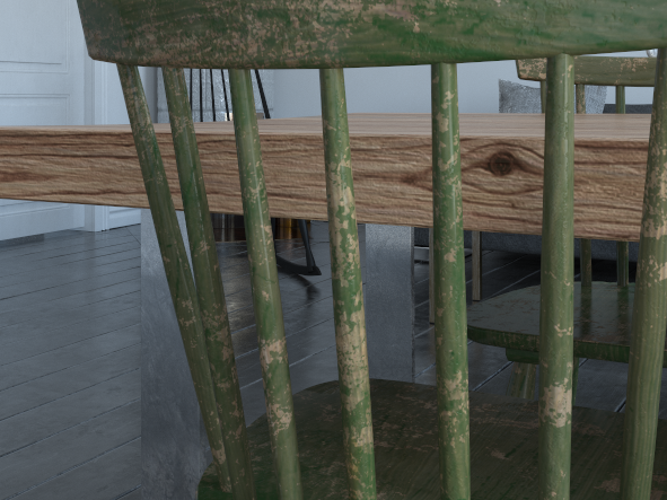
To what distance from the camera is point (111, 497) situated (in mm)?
1934

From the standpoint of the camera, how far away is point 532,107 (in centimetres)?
479

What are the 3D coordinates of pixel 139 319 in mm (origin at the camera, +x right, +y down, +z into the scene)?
(-656, 234, 3398)

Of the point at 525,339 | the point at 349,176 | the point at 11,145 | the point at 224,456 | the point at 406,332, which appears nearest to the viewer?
the point at 349,176

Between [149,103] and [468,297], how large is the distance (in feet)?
9.39

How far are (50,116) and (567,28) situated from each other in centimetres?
505

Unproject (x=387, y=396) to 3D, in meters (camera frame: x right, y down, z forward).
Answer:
(0.05, 0.15, 1.05)

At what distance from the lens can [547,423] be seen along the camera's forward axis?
2.01 ft

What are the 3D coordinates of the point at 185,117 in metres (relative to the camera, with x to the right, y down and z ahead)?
(-0.10, -0.09, 0.66)

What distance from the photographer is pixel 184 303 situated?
2.45 ft

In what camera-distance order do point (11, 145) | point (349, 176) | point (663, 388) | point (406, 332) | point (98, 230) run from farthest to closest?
point (98, 230)
point (663, 388)
point (406, 332)
point (11, 145)
point (349, 176)

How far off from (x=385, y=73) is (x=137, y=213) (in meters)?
1.69

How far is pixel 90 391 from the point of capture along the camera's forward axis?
8.49ft

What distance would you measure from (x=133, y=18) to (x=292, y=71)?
5497 mm

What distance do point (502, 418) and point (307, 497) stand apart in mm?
266

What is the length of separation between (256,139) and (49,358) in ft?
7.96

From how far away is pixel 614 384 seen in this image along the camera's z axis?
2731mm

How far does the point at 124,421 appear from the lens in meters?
2.36

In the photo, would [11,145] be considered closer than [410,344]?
Yes

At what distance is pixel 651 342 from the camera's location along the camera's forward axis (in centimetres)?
60

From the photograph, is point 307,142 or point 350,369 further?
point 307,142

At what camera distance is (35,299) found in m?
3.71

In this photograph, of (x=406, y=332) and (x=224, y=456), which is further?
(x=406, y=332)
